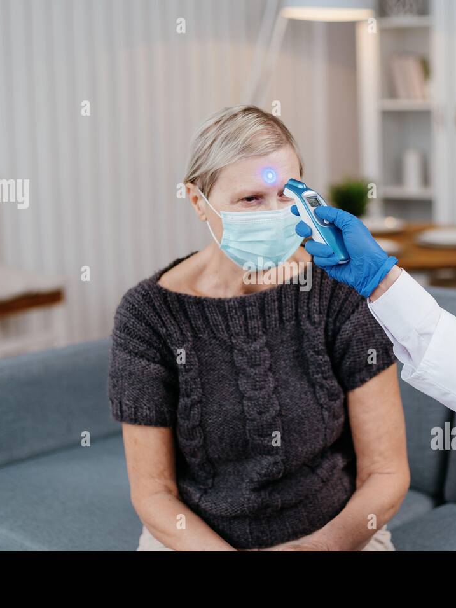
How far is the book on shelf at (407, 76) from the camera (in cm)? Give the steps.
Opposite edges: (409, 53), (409, 99)
True size ≈ 23.1 cm
Apparent size = 99 − 53 = 46 px
Focal length ≈ 950 px
Depth = focal length × true size / apparent size = 950 × 23.1 / 46 = 477.1 cm
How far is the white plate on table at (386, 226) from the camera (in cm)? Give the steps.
Opposite edges: (364, 224), (405, 224)
True size ≈ 16.6 cm
Apparent size = 405 − 364 = 41 px
Depth = focal length × true size / apparent size = 950 × 16.6 / 41 = 384.6 cm
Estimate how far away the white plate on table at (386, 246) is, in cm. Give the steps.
Opposite edges: (376, 240), (401, 247)
True size ≈ 9.5 cm
Apparent size = √((401 − 376)² + (247 − 240)²) = 26 px
Depth = focal length × true size / apparent size = 950 × 9.5 / 26 = 347.1 cm
